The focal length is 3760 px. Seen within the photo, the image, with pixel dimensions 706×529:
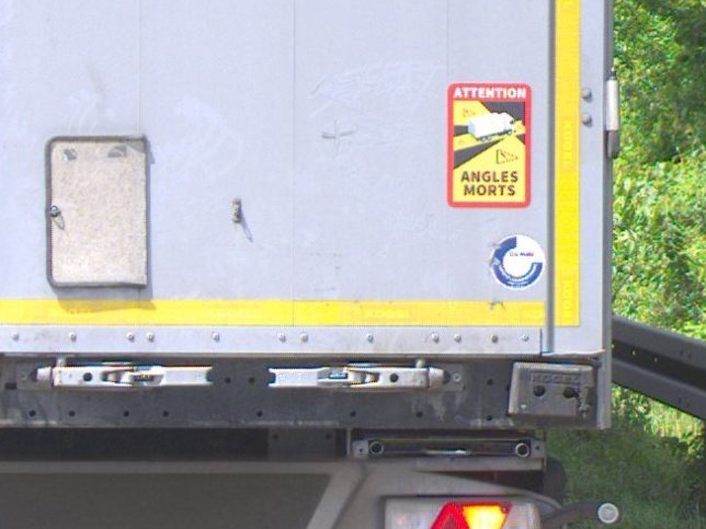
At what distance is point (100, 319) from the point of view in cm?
748

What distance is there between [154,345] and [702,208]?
76.5 feet

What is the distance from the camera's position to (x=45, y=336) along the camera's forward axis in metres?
7.52

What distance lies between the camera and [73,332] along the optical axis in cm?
749

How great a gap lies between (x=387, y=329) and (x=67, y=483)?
4321 mm

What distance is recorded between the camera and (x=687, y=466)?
1777 centimetres

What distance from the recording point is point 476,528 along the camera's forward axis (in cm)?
771

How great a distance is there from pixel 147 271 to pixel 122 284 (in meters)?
0.06

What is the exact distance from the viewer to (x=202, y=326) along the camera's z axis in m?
7.53

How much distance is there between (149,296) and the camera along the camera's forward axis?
25.6 feet

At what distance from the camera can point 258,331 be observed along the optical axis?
7.53m

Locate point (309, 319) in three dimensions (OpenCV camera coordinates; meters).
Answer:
(-0.09, 0.11, 7.56)

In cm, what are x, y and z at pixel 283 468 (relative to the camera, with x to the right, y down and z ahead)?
(-18, 52, 965)

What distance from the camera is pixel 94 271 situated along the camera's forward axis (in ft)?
25.7

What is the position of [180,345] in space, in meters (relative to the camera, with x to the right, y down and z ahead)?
(-0.34, 0.16, 7.50)
